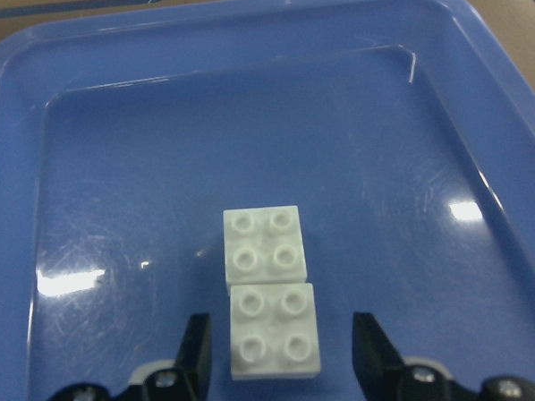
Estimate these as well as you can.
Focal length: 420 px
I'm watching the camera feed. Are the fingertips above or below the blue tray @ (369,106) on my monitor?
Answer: below
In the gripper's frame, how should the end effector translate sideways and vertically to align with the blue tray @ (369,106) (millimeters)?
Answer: right 54 mm, up 94 mm
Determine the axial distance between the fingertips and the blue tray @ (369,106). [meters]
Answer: about 0.082 m
